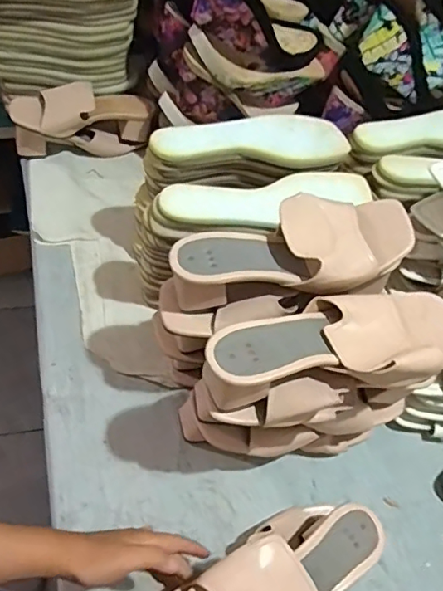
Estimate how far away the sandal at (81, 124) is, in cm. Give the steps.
Edges: (8, 114), (156, 113)
Actual size ≈ 24.9 cm
Size in pixels = sqrt((156 - 8)^2 + (114 - 113)^2) = 148 px
Focal length ≈ 520 px
Distance from the camera = focal length * actual size / size in pixels = 520 * 24.9 / 148 = 87.5 cm
